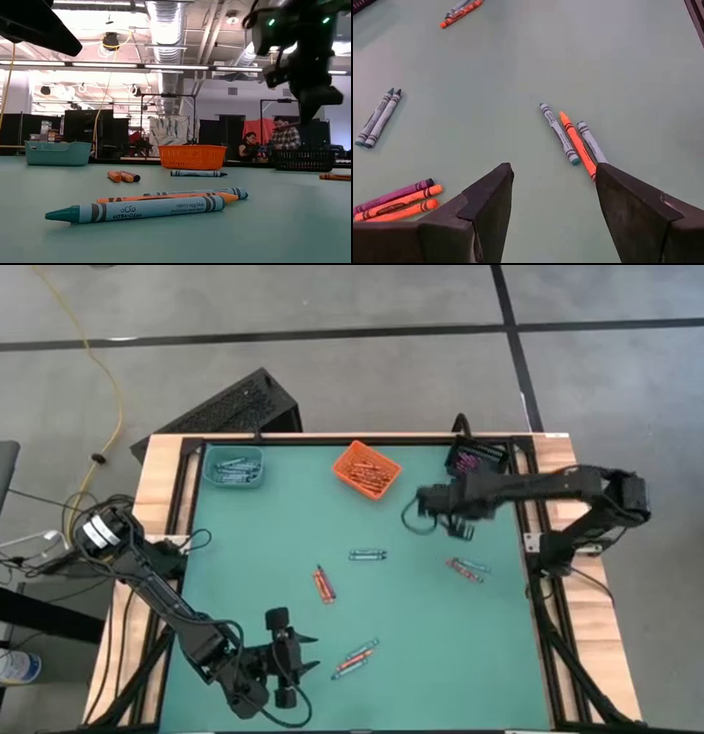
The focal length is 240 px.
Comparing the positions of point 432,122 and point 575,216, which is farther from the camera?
point 432,122

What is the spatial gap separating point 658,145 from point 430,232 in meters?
0.231

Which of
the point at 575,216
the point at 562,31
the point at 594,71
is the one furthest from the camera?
the point at 562,31

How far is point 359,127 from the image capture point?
0.308m

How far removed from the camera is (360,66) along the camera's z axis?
0.388m

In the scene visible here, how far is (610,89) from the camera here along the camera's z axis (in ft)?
0.883

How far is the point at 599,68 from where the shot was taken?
0.950 feet

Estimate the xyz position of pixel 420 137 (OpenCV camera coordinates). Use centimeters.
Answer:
(-12.7, 0.7, 28.0)

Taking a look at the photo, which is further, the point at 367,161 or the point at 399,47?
the point at 399,47

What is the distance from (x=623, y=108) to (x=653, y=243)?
0.685ft

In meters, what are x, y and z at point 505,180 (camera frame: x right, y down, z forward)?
(-0.008, 0.018, 0.088)

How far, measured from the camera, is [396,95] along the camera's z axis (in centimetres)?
32.1

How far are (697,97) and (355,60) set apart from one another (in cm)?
50.0

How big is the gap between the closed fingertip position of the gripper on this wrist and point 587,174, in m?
0.120

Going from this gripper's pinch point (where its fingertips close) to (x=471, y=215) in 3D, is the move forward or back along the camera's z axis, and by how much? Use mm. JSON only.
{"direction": "back", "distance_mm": 48}

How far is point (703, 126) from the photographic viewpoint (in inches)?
8.77

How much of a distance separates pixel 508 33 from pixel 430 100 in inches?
6.12

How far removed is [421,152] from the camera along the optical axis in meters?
0.268

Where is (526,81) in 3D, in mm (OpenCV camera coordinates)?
(-2, -63, 300)

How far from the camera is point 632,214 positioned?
0.073 metres

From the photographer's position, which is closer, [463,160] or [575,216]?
[575,216]

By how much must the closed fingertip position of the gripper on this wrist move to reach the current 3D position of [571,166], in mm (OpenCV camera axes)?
(30, 13, 118)

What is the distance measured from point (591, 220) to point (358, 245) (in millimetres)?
189

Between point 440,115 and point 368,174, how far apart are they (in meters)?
0.102

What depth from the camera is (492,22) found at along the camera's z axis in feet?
1.267

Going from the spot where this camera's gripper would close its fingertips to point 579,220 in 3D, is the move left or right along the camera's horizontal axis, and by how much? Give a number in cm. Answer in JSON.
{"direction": "right", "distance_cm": 3.1}

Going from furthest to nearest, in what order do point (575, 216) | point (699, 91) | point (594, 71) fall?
point (594, 71) → point (699, 91) → point (575, 216)
